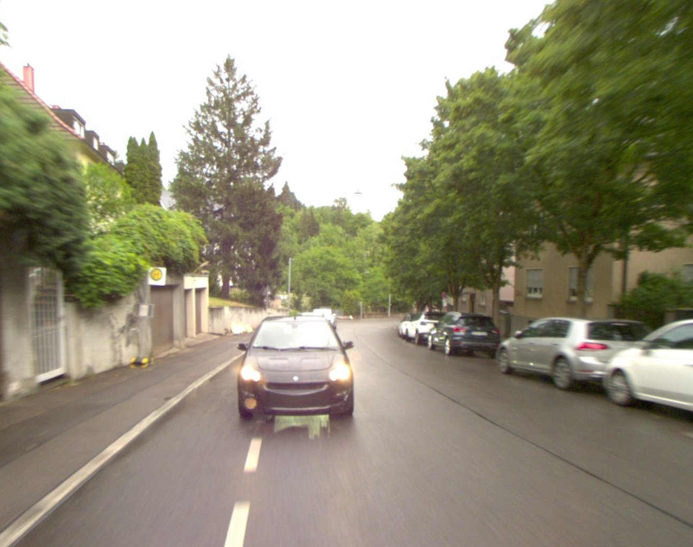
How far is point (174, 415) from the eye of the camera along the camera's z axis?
24.1 ft

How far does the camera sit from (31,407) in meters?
6.95

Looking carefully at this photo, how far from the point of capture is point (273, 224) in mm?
40821

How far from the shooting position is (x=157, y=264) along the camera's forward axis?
14.1 meters

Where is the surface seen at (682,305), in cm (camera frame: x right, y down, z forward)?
(1103, 121, 1840)

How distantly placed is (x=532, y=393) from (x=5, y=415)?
9.70 m

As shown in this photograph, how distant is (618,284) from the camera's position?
20.1m

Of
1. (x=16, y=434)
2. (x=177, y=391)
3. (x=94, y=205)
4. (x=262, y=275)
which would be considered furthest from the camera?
(x=262, y=275)

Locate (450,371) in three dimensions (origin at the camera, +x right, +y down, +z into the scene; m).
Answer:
(2.68, 2.73, 13.68)

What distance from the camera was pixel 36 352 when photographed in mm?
7640

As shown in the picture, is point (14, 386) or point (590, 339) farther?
point (590, 339)

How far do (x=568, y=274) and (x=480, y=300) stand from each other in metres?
15.6

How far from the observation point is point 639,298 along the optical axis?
1768cm

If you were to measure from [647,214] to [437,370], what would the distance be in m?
6.06

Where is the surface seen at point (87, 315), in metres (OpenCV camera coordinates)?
(-5.51, 0.87, 9.41)

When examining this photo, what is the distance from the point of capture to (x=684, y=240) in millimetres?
17000

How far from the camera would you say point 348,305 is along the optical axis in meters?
79.8

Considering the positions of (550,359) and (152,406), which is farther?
(550,359)

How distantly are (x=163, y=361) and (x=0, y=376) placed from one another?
816 centimetres

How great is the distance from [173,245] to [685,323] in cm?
1558

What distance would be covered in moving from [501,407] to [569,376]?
2.04 metres

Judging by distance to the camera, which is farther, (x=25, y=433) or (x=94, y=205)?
(x=94, y=205)

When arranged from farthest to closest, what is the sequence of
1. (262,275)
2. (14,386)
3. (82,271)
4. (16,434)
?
(262,275) → (82,271) → (14,386) → (16,434)
